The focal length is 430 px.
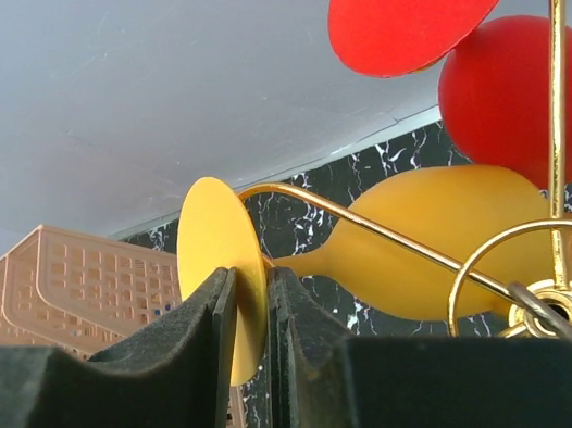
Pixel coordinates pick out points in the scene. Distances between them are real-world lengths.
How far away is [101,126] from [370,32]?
463 mm

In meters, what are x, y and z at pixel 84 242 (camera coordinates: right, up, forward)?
(-0.229, -0.033, 0.477)

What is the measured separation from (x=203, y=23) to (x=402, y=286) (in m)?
0.334

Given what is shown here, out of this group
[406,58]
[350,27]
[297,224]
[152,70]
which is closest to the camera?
[406,58]

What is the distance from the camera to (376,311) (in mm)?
486

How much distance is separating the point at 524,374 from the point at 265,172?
0.616 meters

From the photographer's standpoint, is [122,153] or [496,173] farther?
[122,153]

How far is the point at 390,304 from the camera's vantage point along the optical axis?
0.174 m

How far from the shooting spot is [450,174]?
0.184 meters

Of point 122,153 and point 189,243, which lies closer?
point 189,243

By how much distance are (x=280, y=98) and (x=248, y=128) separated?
73 millimetres

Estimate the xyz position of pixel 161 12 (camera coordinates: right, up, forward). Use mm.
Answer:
(-113, 182, 387)

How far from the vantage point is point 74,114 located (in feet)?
1.698

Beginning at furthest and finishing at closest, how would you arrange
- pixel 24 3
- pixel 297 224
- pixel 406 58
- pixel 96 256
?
pixel 297 224 > pixel 96 256 > pixel 24 3 > pixel 406 58

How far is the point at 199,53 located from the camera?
434mm

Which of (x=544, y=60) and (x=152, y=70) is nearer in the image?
(x=544, y=60)

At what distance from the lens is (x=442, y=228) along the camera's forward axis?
0.537 feet

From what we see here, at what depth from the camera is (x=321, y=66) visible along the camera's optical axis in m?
0.458

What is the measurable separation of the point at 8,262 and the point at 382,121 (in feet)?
1.552

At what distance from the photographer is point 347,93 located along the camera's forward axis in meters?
0.499

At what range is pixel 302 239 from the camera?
0.573 m

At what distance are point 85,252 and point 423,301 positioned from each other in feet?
1.356

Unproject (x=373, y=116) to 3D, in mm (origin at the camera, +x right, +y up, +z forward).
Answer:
(107, 119, 532)
